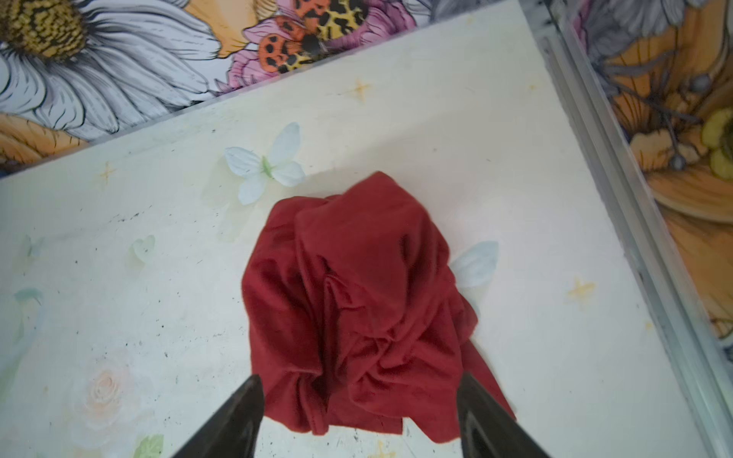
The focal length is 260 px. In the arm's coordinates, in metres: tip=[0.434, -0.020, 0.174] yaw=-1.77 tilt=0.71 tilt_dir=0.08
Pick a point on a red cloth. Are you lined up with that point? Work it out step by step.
Red cloth: pixel (362, 320)
Spot straight below the gripper: (388, 340)
Gap right in the picture ≈ -0.022 m
Gap up in the picture ≈ 0.013 m
Picture right, in the arm's axes = (cos(yaw), sin(yaw)) = (cos(-1.77), sin(-1.77)) = (-0.198, -0.980)
Picture up, in the arm's axes = (-sin(yaw), cos(yaw)) = (0.980, -0.198)
Move = gap right × picture right + gap up × picture up = -0.022 × (-0.198, -0.980) + 0.013 × (0.980, -0.198) = (0.017, 0.019) m
New position = tip + move = (0.434, -0.020) + (0.017, 0.019) = (0.451, -0.001) m
Distance to move = √(0.017² + 0.019²) = 0.025 m
Lined up (within 0.02 m)? 0.025 ≥ 0.02, so no
